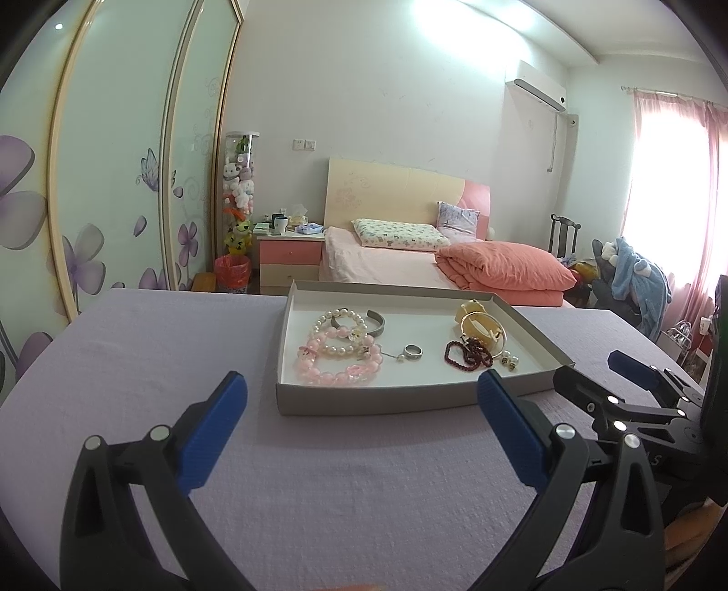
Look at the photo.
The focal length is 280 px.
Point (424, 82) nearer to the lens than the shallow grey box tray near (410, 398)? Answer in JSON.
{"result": false}
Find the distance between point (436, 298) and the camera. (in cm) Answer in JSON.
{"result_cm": 42.3}
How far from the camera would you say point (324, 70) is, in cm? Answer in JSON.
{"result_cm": 165.0}
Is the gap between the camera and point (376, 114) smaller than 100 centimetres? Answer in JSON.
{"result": false}
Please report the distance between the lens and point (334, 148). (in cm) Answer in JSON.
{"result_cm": 195.6}
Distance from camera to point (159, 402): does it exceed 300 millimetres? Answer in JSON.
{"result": false}
